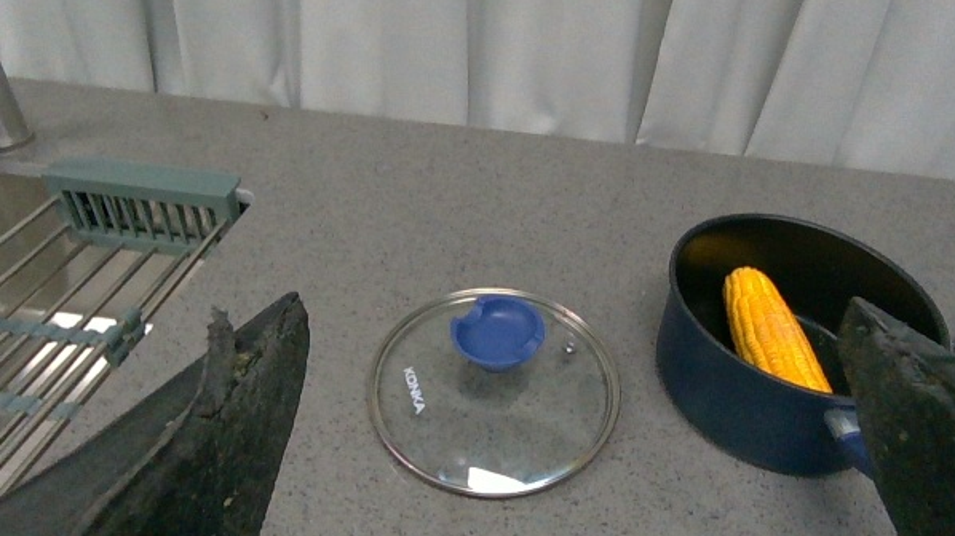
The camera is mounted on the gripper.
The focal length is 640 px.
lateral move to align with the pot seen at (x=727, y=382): 0.118 m to the right
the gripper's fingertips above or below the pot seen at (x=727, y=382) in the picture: above
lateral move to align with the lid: 0.020 m to the left
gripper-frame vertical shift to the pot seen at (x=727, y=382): 0.215 m down
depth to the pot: 0.375 m
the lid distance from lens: 0.431 m
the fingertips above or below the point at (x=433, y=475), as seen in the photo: above
